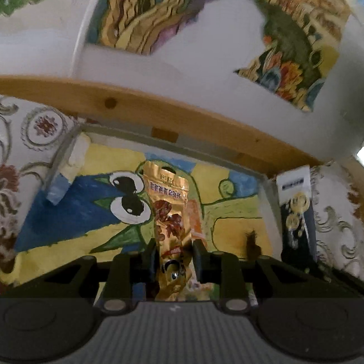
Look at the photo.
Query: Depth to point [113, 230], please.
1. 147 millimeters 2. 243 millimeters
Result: 2
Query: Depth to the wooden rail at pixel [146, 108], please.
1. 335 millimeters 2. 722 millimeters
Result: 1
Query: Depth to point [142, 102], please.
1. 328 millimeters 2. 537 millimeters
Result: 1
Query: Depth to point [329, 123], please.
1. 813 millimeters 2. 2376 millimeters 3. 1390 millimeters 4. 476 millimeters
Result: 4
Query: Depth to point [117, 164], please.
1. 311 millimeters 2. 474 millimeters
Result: 1
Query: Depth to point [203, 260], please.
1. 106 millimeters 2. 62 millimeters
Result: 1
